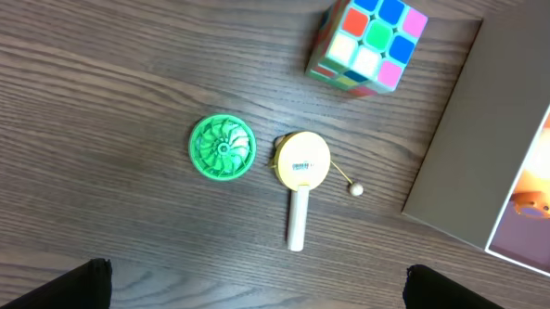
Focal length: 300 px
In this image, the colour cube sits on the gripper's right.
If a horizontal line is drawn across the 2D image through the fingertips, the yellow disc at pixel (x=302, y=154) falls above it.
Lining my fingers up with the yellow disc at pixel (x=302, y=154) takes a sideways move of 0.04 m to the right.
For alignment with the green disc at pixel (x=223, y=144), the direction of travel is left.
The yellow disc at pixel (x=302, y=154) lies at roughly 0.25 m from the camera.
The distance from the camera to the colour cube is 0.20 m.
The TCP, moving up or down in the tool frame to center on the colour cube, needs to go 0.07 m up.
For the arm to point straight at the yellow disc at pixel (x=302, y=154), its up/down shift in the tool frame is 0.03 m down.
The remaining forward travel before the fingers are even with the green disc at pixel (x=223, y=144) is 0.14 m.
